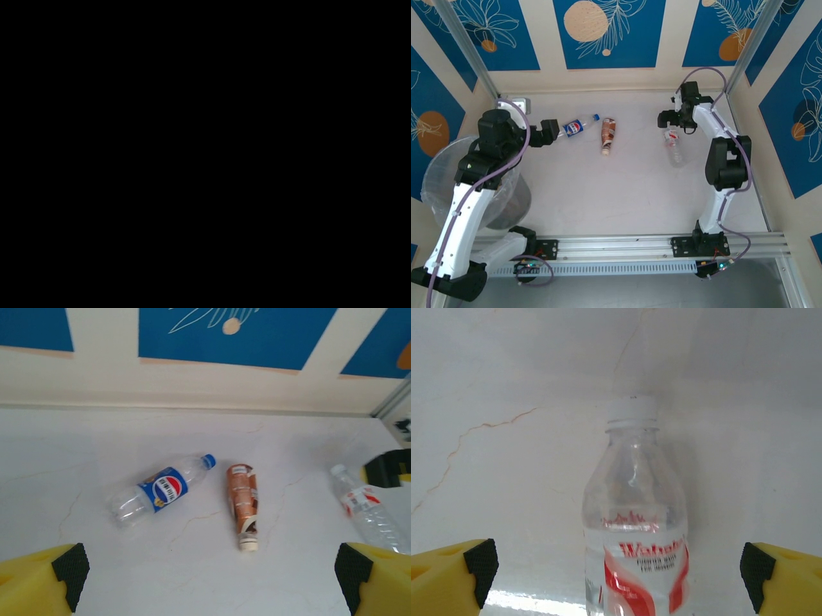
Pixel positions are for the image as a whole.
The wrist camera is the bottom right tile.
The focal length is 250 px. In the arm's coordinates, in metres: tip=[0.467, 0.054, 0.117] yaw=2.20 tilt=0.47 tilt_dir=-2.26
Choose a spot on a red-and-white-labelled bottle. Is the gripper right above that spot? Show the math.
Red-and-white-labelled bottle: at (636, 532)
Going straight down, the gripper lands at: (626, 526)
Offset right in the picture ≈ 0.005 m
Offset up in the picture ≈ -0.003 m
Picture right, in the arm's axes = (cos(yaw), sin(yaw)) = (cos(2.20), sin(2.20)) = (-0.589, 0.808)
Picture up, in the arm's axes = (-sin(yaw), cos(yaw)) = (-0.808, -0.589)
Move = offset right × picture right + offset up × picture up = 0.005 × (-0.589, 0.808) + (-0.003) × (-0.808, -0.589) = (-0.001, 0.006) m
Goal = tip + move = (0.467, 0.054) + (-0.001, 0.006) = (0.466, 0.060) m
Distance to move = √((-0.001)² + 0.006²) = 0.006 m
Lined up (within 0.02 m)? 0.006 < 0.02, so yes
